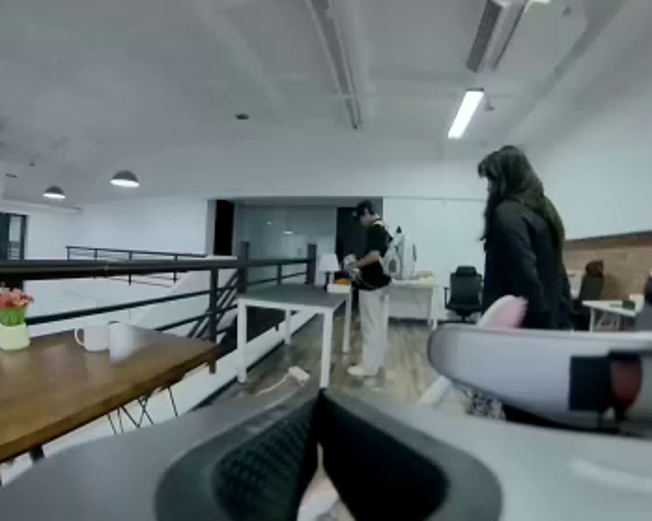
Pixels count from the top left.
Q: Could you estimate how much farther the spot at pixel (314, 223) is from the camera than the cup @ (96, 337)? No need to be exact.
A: around 19 ft
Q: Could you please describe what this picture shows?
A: It shows a bright indoor office space with two people standing near tables, a dark railing on the left, and parts of a grey and black device in the foreground.
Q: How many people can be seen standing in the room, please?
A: Two people
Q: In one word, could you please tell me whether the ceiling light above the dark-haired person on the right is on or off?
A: On
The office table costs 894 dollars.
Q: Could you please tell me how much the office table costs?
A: The office table costs 894 dollars.
